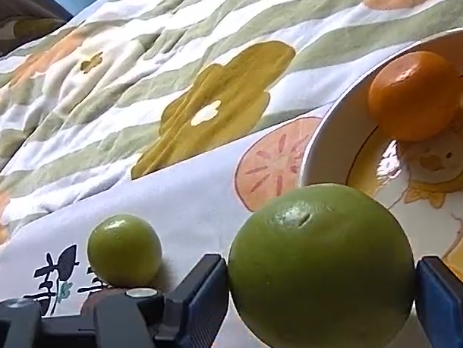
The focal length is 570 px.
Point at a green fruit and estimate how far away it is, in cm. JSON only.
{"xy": [319, 264], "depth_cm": 12.6}
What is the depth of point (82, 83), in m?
1.127
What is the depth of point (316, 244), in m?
0.127
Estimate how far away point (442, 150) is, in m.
0.346
